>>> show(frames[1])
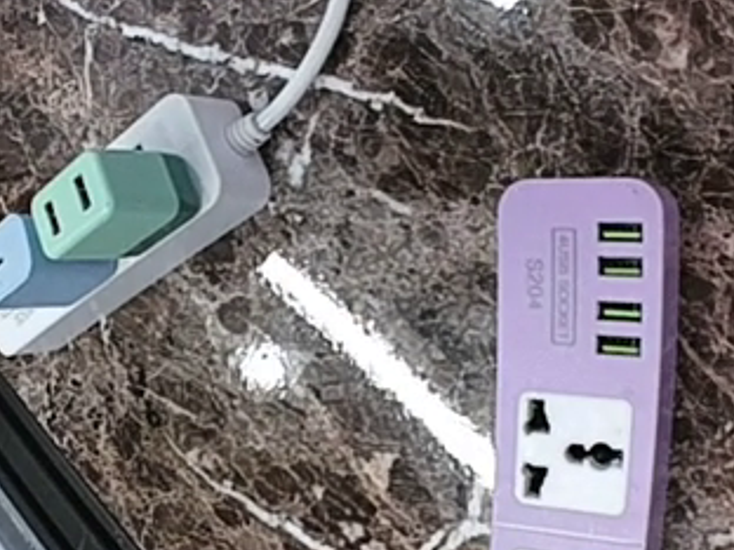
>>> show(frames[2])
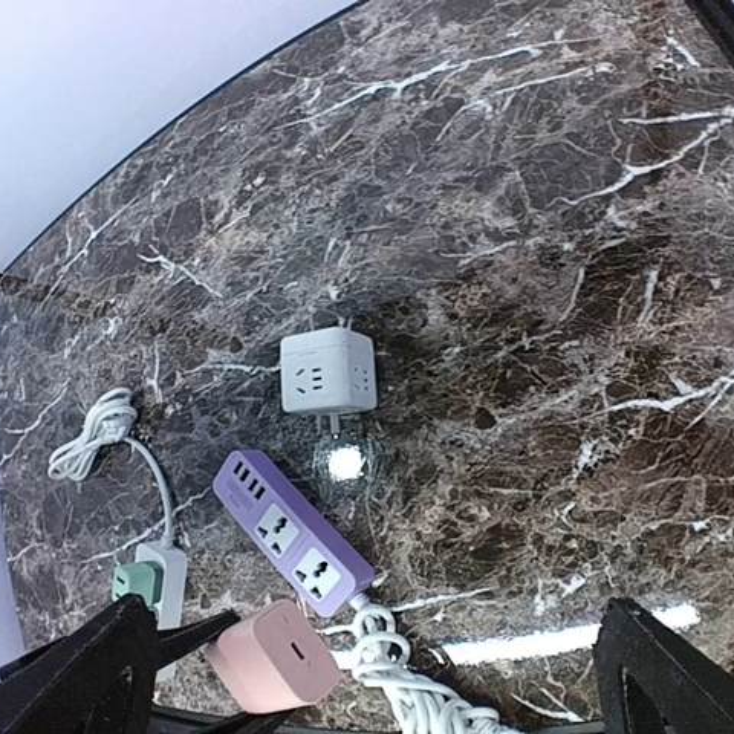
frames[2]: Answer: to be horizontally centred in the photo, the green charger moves right.
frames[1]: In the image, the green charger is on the left.
